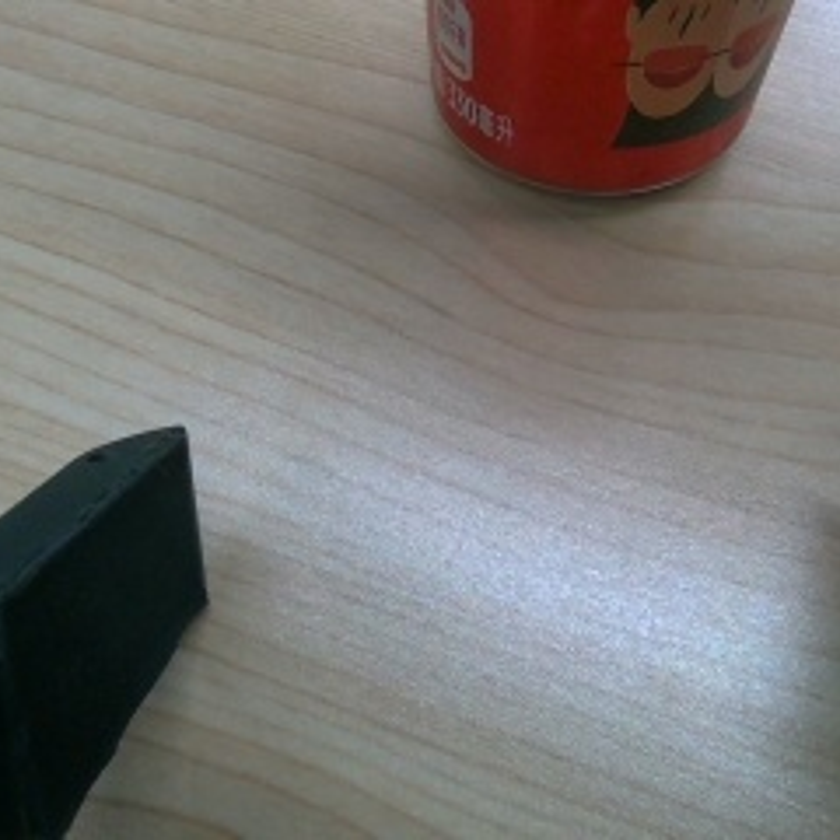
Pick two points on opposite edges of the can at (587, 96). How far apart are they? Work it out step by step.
Physical size ≈ 5.0 cm
Endpoints: (435, 96), (754, 96)
Size in the image = 754 - 435 = 319 px
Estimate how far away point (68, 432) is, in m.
0.110
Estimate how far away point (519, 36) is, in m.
0.104
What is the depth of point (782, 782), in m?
0.089
